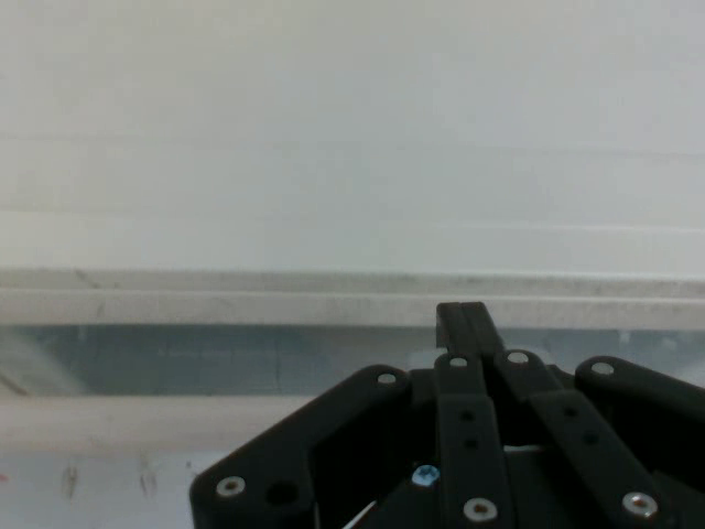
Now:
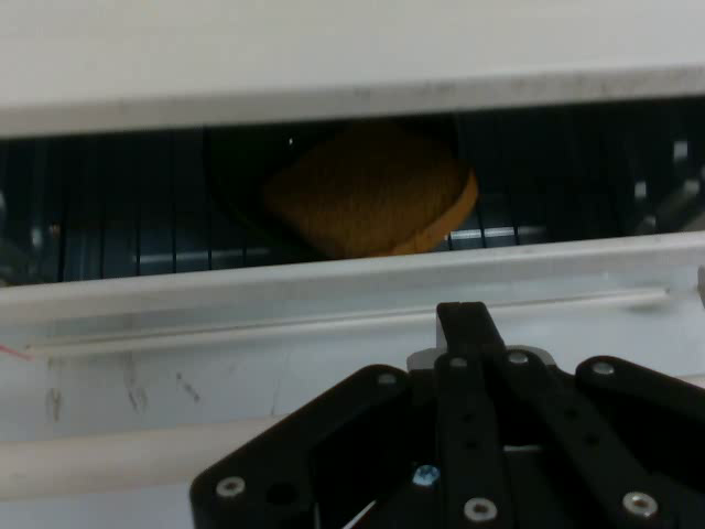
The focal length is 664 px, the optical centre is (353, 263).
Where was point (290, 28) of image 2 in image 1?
[354, 225]
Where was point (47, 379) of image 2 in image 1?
[67, 458]
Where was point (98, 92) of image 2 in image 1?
[202, 267]
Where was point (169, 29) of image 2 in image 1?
[259, 218]
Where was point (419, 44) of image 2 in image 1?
[454, 248]
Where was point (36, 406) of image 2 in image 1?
[54, 483]
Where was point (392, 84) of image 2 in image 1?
[432, 279]
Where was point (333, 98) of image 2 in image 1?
[384, 286]
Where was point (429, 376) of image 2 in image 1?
on the gripper
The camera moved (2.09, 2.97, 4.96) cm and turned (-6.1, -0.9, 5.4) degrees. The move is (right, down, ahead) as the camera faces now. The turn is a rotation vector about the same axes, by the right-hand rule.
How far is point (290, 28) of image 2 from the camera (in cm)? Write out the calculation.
Match in image 1: (354, 225)
Lens distortion: small
Corrected for the turn = (354, 225) rotated by (6.1, 0.9, -5.4) degrees = (358, 153)
Disparity in y = 153 - 28 = 125 px
Pixels from centre = 153 - 263 = -110 px
Depth = (focal length * move down - pixels from centre * move ahead) / disparity = (664 * 2.97 - (-110) * 4.96) / 125 = (1972.08 - (-545.6)) / 125 = 2517.68 / 125 = 20.1 cm
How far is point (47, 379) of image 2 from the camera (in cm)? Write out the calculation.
Match in image 1: (67, 458)
Lens distortion: small
Corrected for the turn = (67, 458) rotated by (6.1, 0.9, -5.4) degrees = (102, 407)
Disparity in x = 102 - 47 = 55 px
Pixels from centre = 102 - 353 = -251 px
Depth = (focal length * move right - pixels from centre * move ahead) / disparity = (664 * 2.09 - (-251) * 4.96) / 55 = (1387.76 - (-1244.96)) / 55 = 2632.72 / 55 = 47.9 cm
